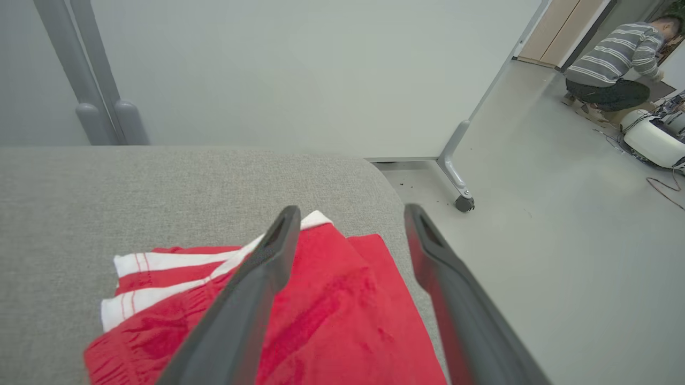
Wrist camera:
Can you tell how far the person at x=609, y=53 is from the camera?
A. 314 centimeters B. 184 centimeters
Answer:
B
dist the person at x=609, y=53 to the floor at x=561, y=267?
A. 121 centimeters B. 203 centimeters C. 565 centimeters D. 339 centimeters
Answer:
B
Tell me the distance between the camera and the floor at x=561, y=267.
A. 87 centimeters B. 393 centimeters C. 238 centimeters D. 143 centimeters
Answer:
A
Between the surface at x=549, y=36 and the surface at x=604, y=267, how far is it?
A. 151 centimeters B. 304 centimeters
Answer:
B
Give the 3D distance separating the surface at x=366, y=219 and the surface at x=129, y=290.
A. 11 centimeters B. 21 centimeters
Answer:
B
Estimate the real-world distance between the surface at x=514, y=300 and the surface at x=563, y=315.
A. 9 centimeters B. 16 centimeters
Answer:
B
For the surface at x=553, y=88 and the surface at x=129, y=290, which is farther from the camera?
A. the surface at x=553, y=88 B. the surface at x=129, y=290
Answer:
A
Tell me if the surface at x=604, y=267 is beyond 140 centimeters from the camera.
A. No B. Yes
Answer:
A
